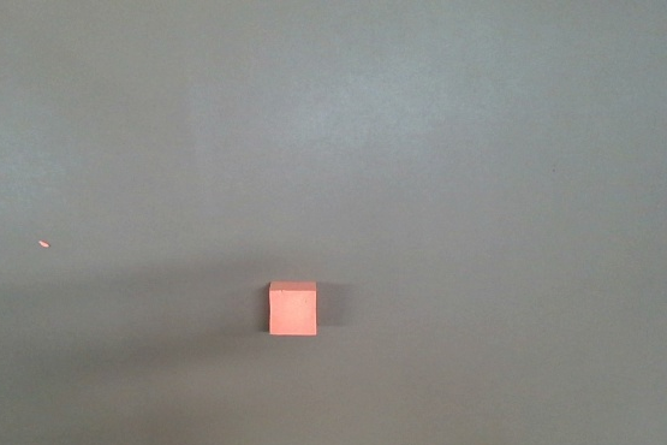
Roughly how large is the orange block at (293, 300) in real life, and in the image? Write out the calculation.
Physical size ≈ 7.1 cm
Endpoints: (293, 282), (293, 334)
Apparent size = 334 - 282 = 52 px
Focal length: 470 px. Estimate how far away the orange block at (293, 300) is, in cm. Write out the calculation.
Distance = focal length · physical size / apparent size = 470 · 7.1 / 52 = 64.2 cm
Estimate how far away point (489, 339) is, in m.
0.672
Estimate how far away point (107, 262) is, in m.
0.662
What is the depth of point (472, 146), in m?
0.609
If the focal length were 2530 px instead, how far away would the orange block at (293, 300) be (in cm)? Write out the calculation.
Distance = focal length · physical size / apparent size = 2530 · 7.1 / 52 = 345.4 cm
